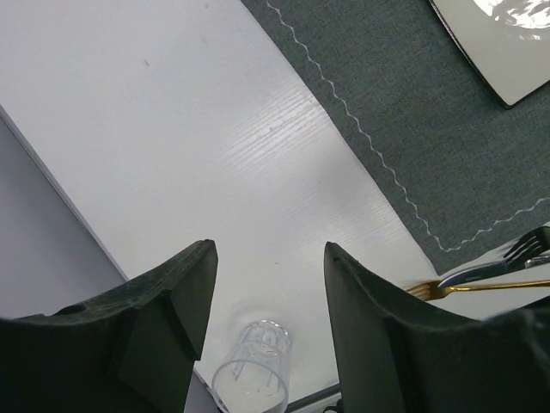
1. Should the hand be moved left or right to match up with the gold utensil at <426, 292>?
Right
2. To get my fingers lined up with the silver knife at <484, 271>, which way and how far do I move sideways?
Right 23 centimetres
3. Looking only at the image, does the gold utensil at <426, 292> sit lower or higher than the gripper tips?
Lower
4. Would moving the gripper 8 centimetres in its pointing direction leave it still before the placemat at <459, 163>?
Yes
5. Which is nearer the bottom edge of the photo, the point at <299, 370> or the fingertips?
The point at <299, 370>
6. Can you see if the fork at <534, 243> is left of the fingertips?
No
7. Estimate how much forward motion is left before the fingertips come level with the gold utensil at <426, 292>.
Around 9 centimetres
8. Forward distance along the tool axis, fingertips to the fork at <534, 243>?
Around 11 centimetres
